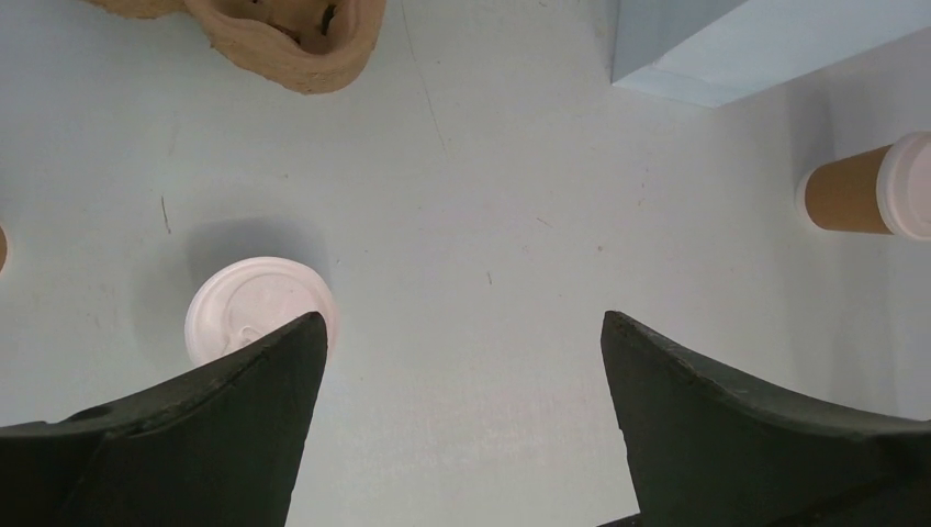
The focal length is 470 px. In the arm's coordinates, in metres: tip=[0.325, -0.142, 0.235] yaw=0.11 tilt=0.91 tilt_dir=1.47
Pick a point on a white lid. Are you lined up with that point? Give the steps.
White lid: at (266, 290)
Where the gripper would land if it went straight down: (389, 289)
Error right in the image ≈ -0.084 m
Error up in the image ≈ 0.001 m
Image right, in the arm's axes = (cos(yaw), sin(yaw)) = (cos(0.11), sin(0.11)) = (0.994, 0.110)
Image up, in the arm's axes = (-sin(yaw), cos(yaw)) = (-0.110, 0.994)
Move = error right × image right + error up × image up = -0.084 × (0.994, 0.110) + 0.001 × (-0.110, 0.994) = (-0.084, -0.008) m
Goal = tip + move = (0.325, -0.142) + (-0.084, -0.008) = (0.241, -0.150) m
Distance to move = √((-0.084)² + (-0.008)²) = 0.084 m
Lined up (within 0.02 m)? 0.084 ≥ 0.02, so no
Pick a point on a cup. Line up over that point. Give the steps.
Cup: at (864, 192)
Where the gripper would land if it went straight down: (389, 289)
Error right in the image ≈ 0.396 m
Error up in the image ≈ 0.079 m
Image right, in the arm's axes = (cos(yaw), sin(yaw)) = (cos(0.11), sin(0.11)) = (0.994, 0.110)
Image up, in the arm's axes = (-sin(yaw), cos(yaw)) = (-0.110, 0.994)
Move = error right × image right + error up × image up = 0.396 × (0.994, 0.110) + 0.079 × (-0.110, 0.994) = (0.385, 0.122) m
Goal = tip + move = (0.325, -0.142) + (0.385, 0.122) = (0.710, -0.020) m
Distance to move = √(0.385² + 0.122²) = 0.404 m
Already lined up (within 0.02 m)? 0.404 ≥ 0.02, so no
